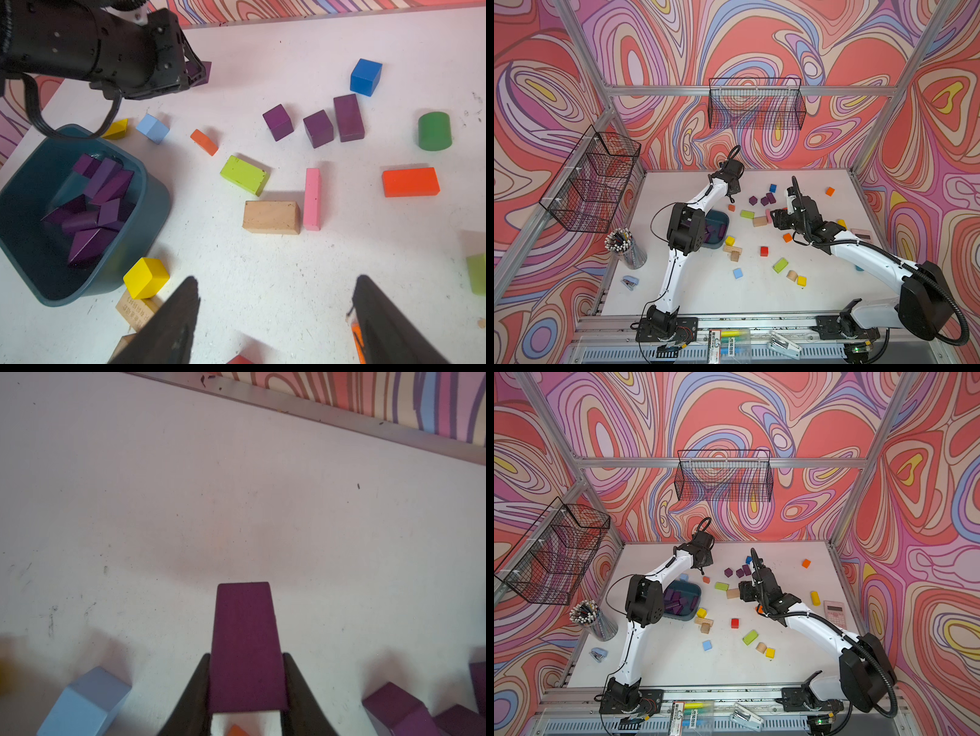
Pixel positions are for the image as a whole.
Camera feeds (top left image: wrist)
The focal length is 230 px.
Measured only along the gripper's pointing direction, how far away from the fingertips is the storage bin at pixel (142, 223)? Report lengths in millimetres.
Around 149 mm.
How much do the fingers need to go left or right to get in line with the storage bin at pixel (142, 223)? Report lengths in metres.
Left 0.158 m.
